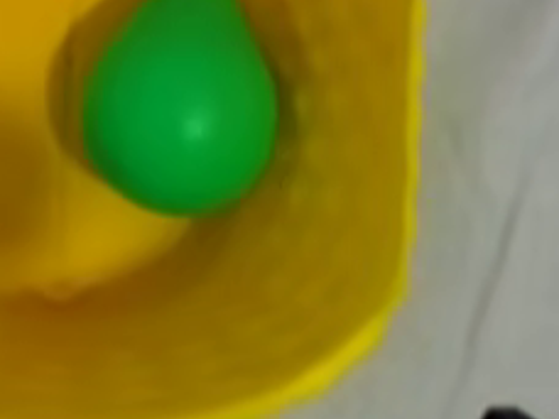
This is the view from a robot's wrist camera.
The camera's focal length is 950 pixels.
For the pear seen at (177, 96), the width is 6.1 centimetres.
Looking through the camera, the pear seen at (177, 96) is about 28.8 centimetres away.
